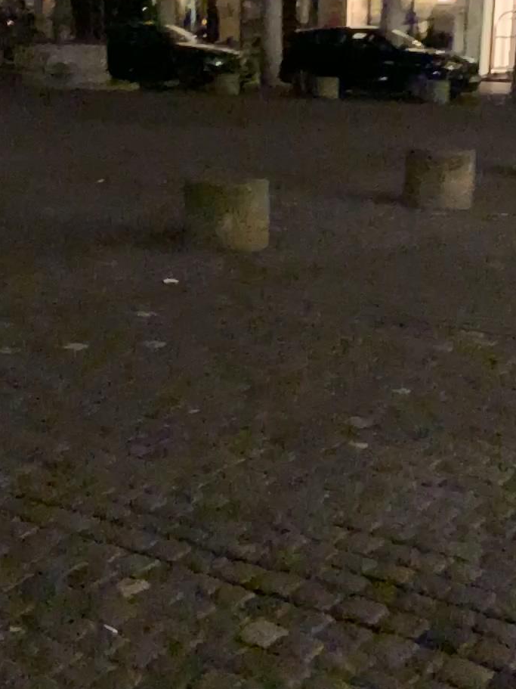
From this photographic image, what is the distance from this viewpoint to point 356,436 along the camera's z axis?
3.79 meters

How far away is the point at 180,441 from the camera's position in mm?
3726

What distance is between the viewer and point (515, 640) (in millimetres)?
2535

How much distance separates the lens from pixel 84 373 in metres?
4.45

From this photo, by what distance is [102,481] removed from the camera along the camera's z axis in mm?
3404

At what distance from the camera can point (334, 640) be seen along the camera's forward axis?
253 cm

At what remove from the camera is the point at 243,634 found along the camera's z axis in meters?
2.56
